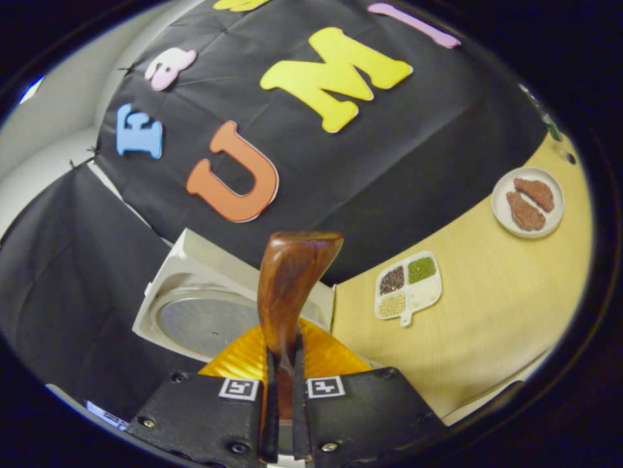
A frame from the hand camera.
Give me the direct distance from the point at (315, 337) to the point at (427, 340).
a. 65.6cm
b. 138.1cm
c. 290.7cm
d. 31.2cm
d
Next, the distance between the point at (246, 260) and the point at (416, 364).
a. 60.3cm
b. 108.6cm
a
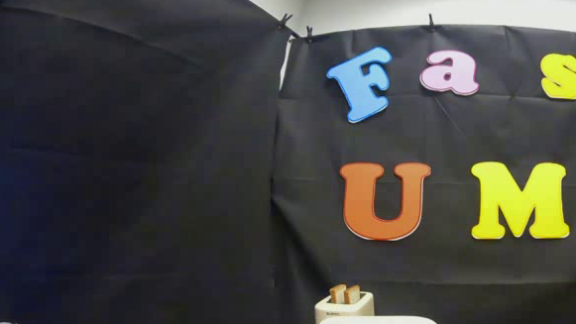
Give me the direct distance from the point at (277, 130) to the point at (545, 91).
a. 58.5cm
b. 33.2cm
c. 181.8cm
d. 103.1cm
d
Next, the distance between the point at (317, 38) and the point at (388, 92).
a. 8.9cm
b. 47.7cm
c. 27.3cm
d. 15.6cm
b
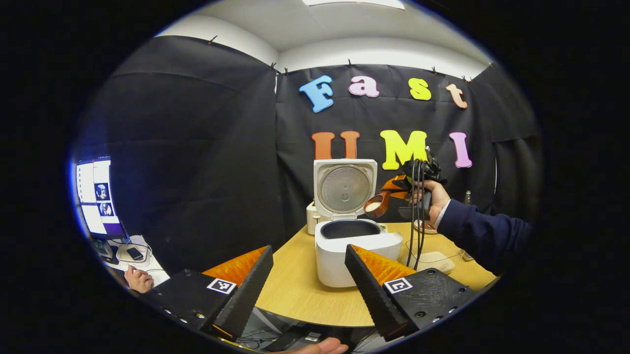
Give me the direct distance from the point at (310, 267) to the point at (229, 162).
a. 113.3cm
b. 69.5cm
b
Next, the distance between the point at (274, 294) and the point at (409, 126).
a. 122.0cm
b. 228.3cm
c. 65.2cm
a
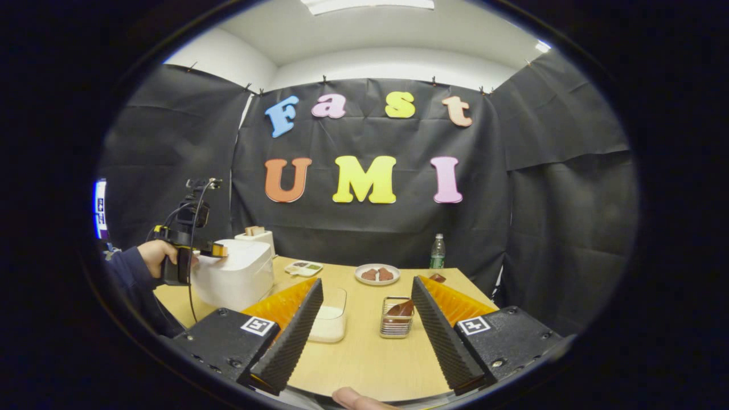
Give me the direct distance from the point at (421, 244) to the point at (281, 263).
a. 75.0cm
b. 109.1cm
a
Next, the distance between the point at (422, 146) and the point at (255, 88).
a. 38.5cm
b. 73.2cm
c. 139.4cm
c
